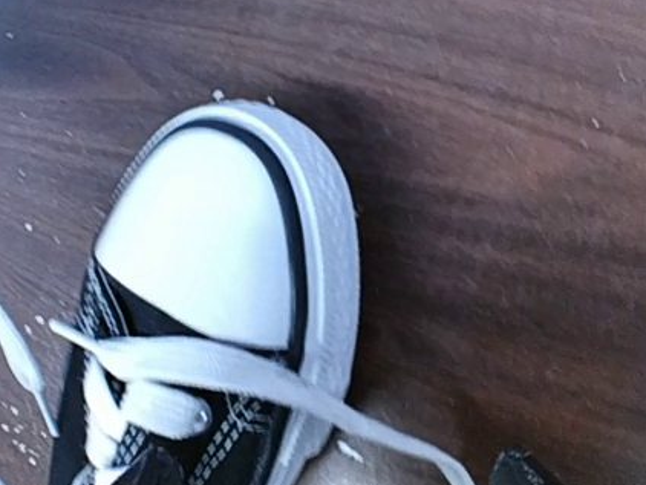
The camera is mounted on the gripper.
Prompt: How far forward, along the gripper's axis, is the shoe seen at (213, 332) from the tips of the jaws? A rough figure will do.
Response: 0.03 meters

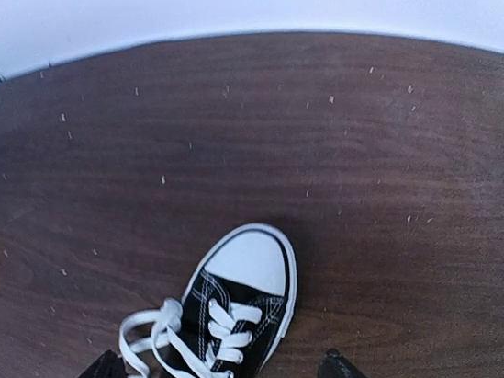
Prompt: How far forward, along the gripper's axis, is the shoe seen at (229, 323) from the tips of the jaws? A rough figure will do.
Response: 0.10 meters

